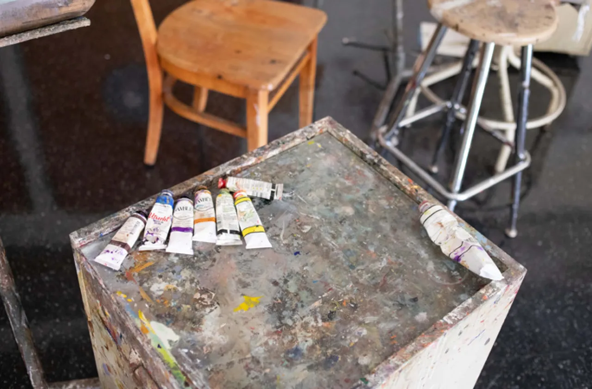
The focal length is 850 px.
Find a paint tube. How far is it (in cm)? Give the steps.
Pixel: (457, 241)
Edges: (420, 205), (498, 280)
Apparent size = sqrt((498 - 420)^2 + (280 - 205)^2) = 108 px
Physical size: about 17.1 cm
Distance from the camera = focal length * physical size / apparent size = 850 * 17.1 / 108 = 134.6 cm
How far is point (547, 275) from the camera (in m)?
2.036
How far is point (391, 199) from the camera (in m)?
1.443
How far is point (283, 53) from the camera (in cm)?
191.2
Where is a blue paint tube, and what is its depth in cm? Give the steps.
Pixel: (158, 222)
Edges: (150, 249), (169, 190)
Apparent size = sqrt((169 - 150)^2 + (249 - 190)^2) = 62 px
Physical size: about 9.7 cm
Distance from the camera = focal length * physical size / apparent size = 850 * 9.7 / 62 = 133.0 cm
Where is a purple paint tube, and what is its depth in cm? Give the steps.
Pixel: (122, 241)
Edges: (105, 265), (144, 212)
Apparent size = sqrt((144 - 105)^2 + (265 - 212)^2) = 66 px
Physical size: about 10.1 cm
Distance from the camera = focal length * physical size / apparent size = 850 * 10.1 / 66 = 130.1 cm
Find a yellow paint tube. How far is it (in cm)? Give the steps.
Pixel: (249, 222)
Edges: (237, 191), (260, 247)
Apparent size = sqrt((260 - 237)^2 + (247 - 191)^2) = 61 px
Physical size: about 9.8 cm
Distance from the camera = focal length * physical size / apparent size = 850 * 9.8 / 61 = 136.6 cm
